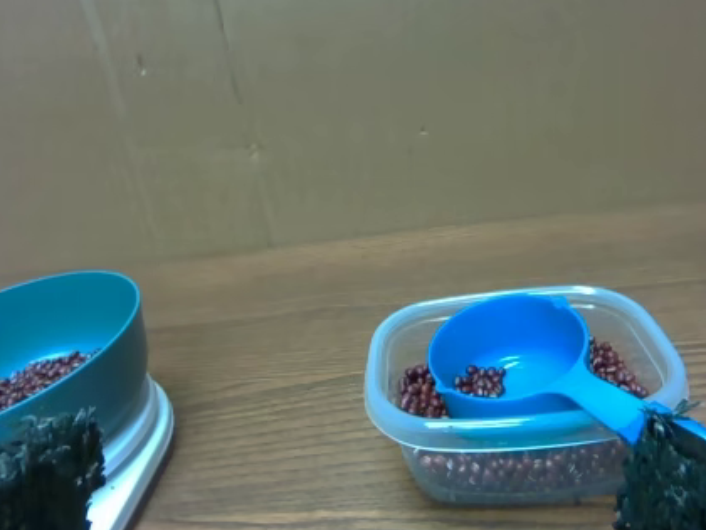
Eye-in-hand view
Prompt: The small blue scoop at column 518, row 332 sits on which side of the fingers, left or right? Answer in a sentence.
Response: The side of the gripper that the small blue scoop at column 518, row 332 is on is the right.

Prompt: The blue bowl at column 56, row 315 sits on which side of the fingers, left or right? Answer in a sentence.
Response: The side of the gripper that the blue bowl at column 56, row 315 is on is the left.

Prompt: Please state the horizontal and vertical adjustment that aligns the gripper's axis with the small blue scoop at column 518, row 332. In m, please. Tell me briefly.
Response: Move 0.090 m right and 0.119 m down.

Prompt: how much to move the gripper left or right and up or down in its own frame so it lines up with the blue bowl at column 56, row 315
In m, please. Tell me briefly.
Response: You'd move 0.235 m left and 0.145 m down.

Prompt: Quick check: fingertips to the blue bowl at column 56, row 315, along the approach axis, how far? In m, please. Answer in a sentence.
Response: The approach depth from the fingertips to the blue bowl at column 56, row 315 is about 0.271 m.

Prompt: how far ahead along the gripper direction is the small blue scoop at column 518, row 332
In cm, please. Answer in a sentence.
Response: Depth-wise, along the approach, the small blue scoop at column 518, row 332 lies in front of the fingers by 21.3 cm.

